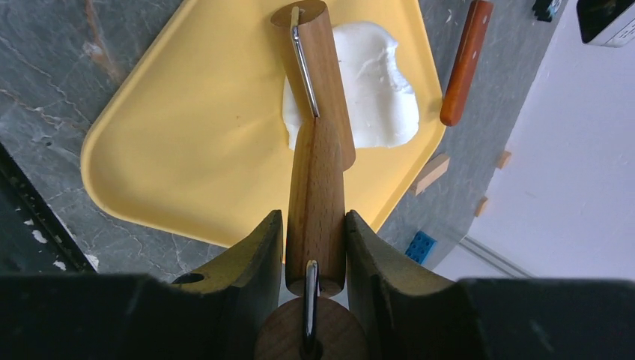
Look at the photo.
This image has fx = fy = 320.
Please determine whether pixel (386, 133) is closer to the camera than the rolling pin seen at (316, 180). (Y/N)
N.
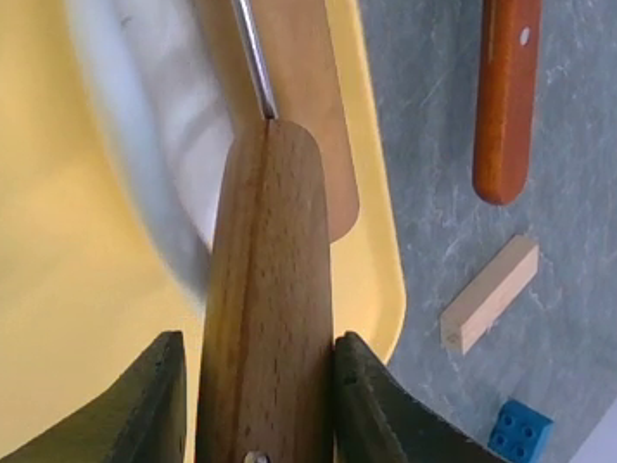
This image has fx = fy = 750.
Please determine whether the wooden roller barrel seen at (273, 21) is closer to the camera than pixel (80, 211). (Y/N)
Y.
